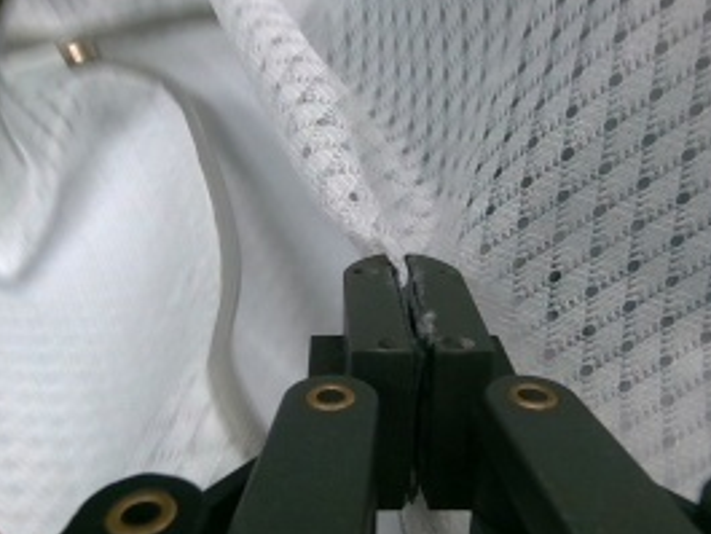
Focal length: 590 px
sensor-to-point at column 41, row 60 distance	21 cm
spatial distance the point at column 81, row 36 to the point at column 690, row 532	23 cm
distance the point at column 462, row 385 to the point at column 41, row 60	20 cm
farther from lens, the point at column 690, row 532 or the point at column 81, row 36	the point at column 81, row 36
viewer distance to the point at column 462, row 385	8 cm
dist the point at column 170, row 529 to the point at column 347, row 452	2 cm
the point at column 170, row 529 depth from viewpoint	5 cm
the point at column 680, row 529 depth value	5 cm
